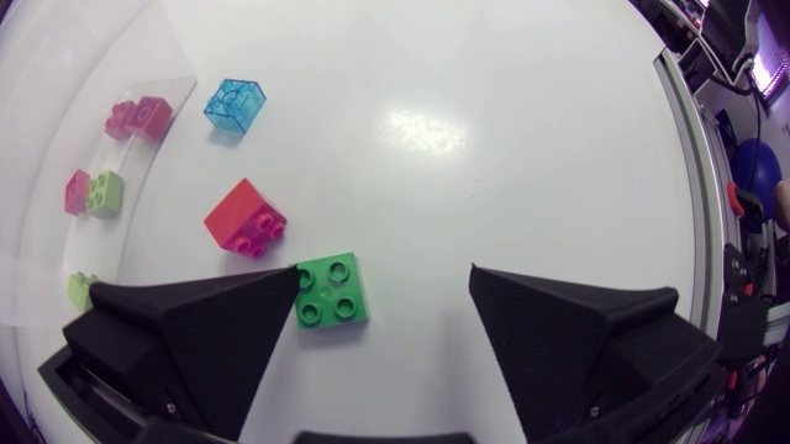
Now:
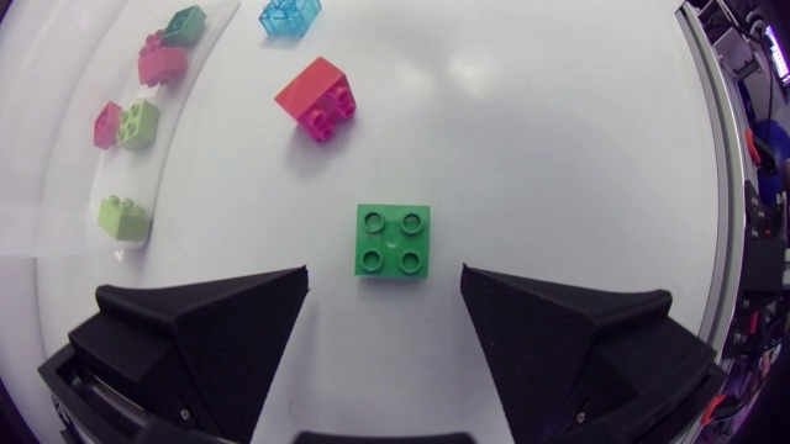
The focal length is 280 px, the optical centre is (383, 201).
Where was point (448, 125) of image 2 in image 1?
[378, 245]
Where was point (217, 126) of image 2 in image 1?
[167, 223]
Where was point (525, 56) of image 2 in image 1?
[473, 154]
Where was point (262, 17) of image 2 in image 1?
[206, 111]
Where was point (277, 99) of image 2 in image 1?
[205, 221]
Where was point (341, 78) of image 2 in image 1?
[263, 205]
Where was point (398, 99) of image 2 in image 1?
[328, 215]
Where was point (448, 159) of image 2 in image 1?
[375, 283]
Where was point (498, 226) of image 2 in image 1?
[425, 349]
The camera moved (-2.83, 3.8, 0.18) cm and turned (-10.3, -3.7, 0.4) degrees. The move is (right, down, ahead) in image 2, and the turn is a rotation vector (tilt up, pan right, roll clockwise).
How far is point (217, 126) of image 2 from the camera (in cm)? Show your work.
Same point in image 1: (167, 223)
Lens distortion: too large to triangulate
Depth ≈ 15.7 cm
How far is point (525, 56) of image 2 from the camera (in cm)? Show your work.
Same point in image 1: (473, 154)
Lens distortion: too large to triangulate
Depth ≈ 14.8 cm
